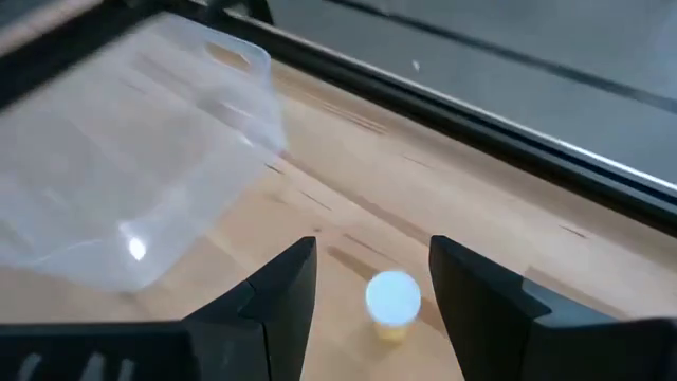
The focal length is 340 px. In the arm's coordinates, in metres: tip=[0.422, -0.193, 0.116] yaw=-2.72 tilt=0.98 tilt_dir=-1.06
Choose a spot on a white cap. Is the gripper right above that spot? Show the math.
White cap: at (394, 292)
Spot straight below the gripper: (388, 305)
Error right in the image ~ 0.004 m
Error up in the image ~ 0.006 m
Image right, in the arm's axes = (cos(yaw), sin(yaw)) = (cos(-2.72), sin(-2.72)) = (-0.912, -0.409)
Image up, in the arm's axes = (-sin(yaw), cos(yaw)) = (0.409, -0.912)
Move = error right * image right + error up * image up = 0.004 * (-0.912, -0.409) + 0.006 * (0.409, -0.912) = (-0.001, -0.007) m
Target = tip + move = (0.422, -0.193) + (-0.001, -0.007) = (0.421, -0.200) m
Length of the move = sqrt((-0.001)**2 + (-0.007)**2) = 0.007 m
Lined up (within 0.02 m)? 0.007 < 0.02, so yes
